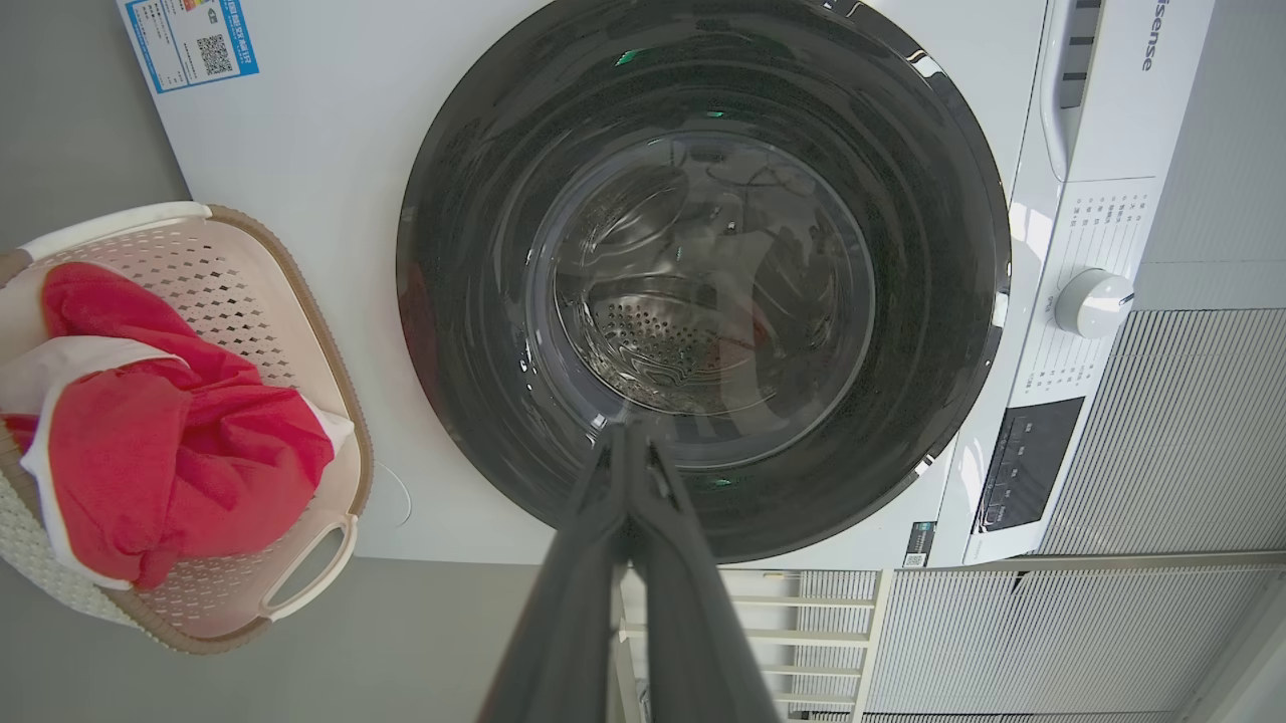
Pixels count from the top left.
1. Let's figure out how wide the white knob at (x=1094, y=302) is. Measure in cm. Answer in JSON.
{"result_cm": 4.6}
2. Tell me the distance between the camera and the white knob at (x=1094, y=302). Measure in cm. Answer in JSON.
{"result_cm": 35.0}
